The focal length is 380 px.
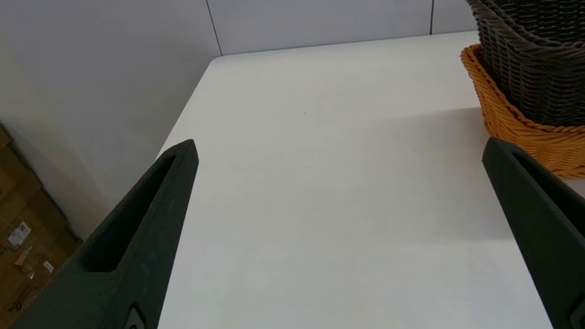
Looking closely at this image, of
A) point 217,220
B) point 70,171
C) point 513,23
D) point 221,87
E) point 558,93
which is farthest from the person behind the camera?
point 70,171

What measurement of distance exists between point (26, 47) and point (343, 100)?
620mm

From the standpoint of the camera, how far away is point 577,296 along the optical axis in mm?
73

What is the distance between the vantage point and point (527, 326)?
0.273m

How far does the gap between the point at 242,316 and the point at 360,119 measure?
0.986 ft

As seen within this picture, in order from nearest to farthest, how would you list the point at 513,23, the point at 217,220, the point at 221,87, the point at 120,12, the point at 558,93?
1. the point at 558,93
2. the point at 513,23
3. the point at 217,220
4. the point at 221,87
5. the point at 120,12

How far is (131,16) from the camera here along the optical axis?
693mm

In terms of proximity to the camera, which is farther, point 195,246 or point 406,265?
point 195,246

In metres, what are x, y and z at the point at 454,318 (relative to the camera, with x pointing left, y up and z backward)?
(-0.126, -0.120, -0.288)

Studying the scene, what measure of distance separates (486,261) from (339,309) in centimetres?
13.6

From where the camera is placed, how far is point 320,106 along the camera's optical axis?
549mm

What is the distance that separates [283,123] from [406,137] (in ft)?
0.548

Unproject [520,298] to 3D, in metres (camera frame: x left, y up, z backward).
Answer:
(-0.182, -0.107, -0.291)

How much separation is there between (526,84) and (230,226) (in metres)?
0.307

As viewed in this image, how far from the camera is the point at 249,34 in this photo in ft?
2.308

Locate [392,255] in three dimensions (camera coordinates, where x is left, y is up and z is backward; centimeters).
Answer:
(-9.1, -8.3, -34.1)

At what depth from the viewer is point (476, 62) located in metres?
0.411

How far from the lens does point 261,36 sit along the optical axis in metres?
0.704

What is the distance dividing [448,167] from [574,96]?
0.468ft

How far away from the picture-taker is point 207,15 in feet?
2.244

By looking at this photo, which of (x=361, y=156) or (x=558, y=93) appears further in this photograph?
(x=361, y=156)

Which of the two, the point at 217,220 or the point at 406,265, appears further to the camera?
the point at 217,220

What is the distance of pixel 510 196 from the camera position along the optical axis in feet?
0.331
